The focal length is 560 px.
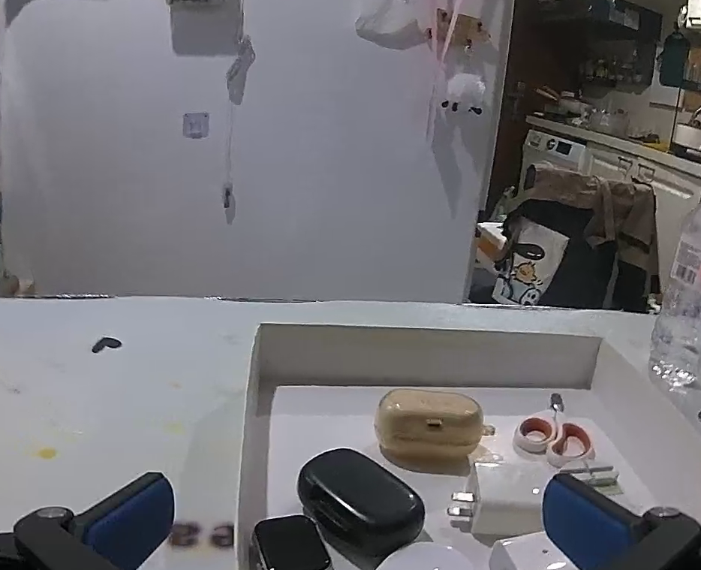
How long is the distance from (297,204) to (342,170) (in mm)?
125

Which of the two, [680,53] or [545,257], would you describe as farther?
[680,53]

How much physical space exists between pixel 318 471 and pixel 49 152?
3.644 feet

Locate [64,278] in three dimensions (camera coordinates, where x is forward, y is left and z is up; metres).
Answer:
(1.205, 0.673, 0.028)

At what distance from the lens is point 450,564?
267 mm

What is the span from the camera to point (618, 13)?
2463 millimetres

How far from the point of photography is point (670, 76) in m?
2.481

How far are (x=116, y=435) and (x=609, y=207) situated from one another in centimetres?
128.8

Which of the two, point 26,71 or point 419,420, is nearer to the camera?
point 419,420

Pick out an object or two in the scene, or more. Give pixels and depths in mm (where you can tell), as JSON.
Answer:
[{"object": "tan earbud case", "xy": [428, 426], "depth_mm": 363}, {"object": "smartwatch", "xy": [290, 550], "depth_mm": 272}, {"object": "water bottle", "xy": [696, 281]}, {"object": "white tray", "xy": [255, 400]}, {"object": "black case", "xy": [361, 499], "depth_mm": 290}]

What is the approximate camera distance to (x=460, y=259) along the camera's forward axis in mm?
1354

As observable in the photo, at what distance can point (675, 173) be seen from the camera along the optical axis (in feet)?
6.382

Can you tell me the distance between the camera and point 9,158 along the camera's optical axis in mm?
1089

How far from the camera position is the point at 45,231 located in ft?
3.811

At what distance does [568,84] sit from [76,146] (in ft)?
10.080

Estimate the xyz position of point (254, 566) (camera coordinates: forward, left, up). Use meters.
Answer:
(0.271, 0.053, -0.150)

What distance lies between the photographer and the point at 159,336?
514mm

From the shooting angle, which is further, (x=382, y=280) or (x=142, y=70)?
(x=382, y=280)
